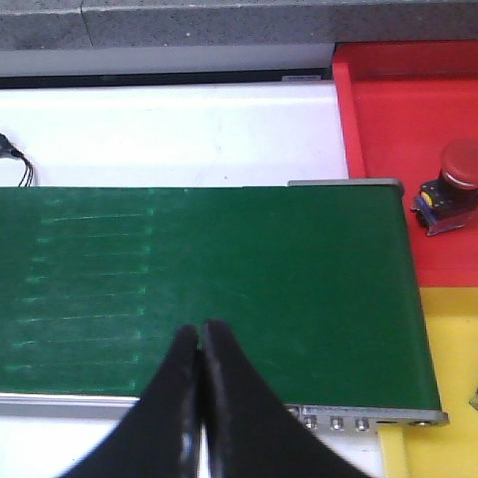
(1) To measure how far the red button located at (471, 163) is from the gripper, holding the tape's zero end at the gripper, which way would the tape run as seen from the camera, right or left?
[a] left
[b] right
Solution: b
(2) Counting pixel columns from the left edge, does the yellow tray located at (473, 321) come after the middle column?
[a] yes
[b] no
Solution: a
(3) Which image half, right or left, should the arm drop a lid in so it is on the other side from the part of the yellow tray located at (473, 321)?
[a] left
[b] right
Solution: a
